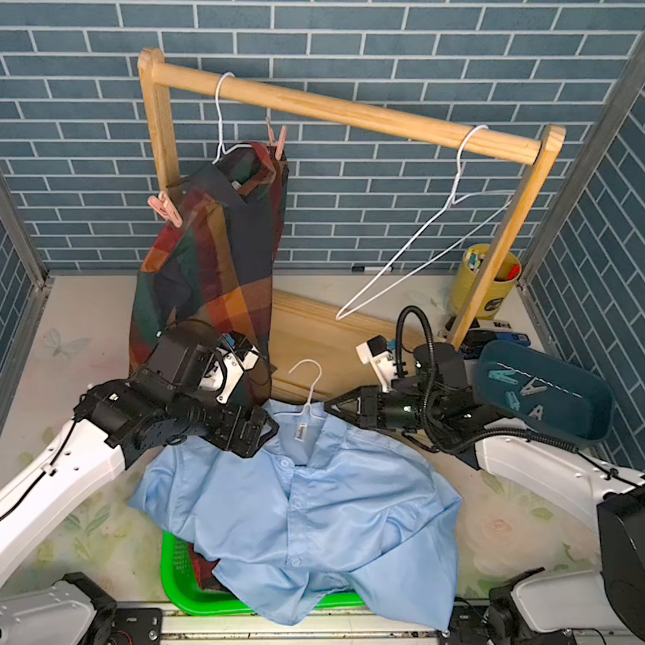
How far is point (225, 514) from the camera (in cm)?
73.7
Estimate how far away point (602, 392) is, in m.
0.991
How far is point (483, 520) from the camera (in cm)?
86.9
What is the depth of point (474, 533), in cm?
85.4
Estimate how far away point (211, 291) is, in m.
0.839
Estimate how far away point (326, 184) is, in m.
1.070
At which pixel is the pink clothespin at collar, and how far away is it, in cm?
(279, 143), 88.0 cm
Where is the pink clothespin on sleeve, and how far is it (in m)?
(163, 207), 0.664 m
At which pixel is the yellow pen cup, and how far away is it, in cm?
(476, 261), 108.3 cm
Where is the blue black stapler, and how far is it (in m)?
(471, 348), 1.067 m
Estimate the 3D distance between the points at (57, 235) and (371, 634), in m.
1.016
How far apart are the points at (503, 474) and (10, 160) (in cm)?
103.6
